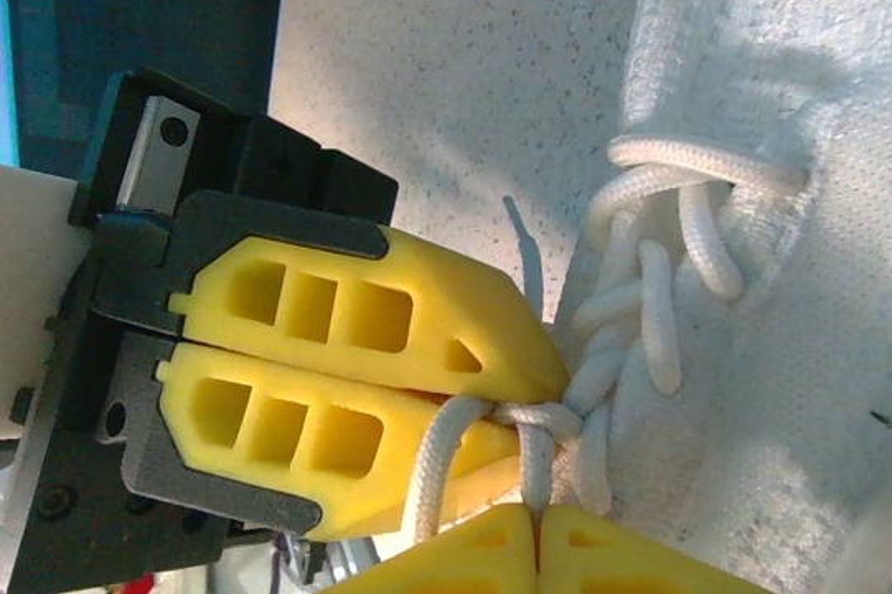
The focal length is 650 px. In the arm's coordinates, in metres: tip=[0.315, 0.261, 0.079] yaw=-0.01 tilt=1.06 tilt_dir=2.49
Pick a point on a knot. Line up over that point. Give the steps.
Knot: at (544, 423)
Where the gripper would land: (699, 507)
Error right in the image ≈ -0.004 m
Error up in the image ≈ 0.016 m
Image right, in the arm's axes = (cos(yaw), sin(yaw)) = (cos(-0.01), sin(-0.01)) = (1.000, -0.010)
Image up, in the arm's axes = (-sin(yaw), cos(yaw)) = (0.010, 1.000)
Move = error right * image right + error up * image up = -0.004 * (1.000, -0.010) + 0.016 * (0.010, 1.000) = (-0.004, 0.016) m
New position = tip + move = (0.315, 0.261) + (-0.004, 0.016) = (0.311, 0.277) m
Length of the move = sqrt((-0.004)^2 + 0.016^2) = 0.016 m
Lined up to begin with (within 0.02 m)? 0.016 < 0.02, so yes
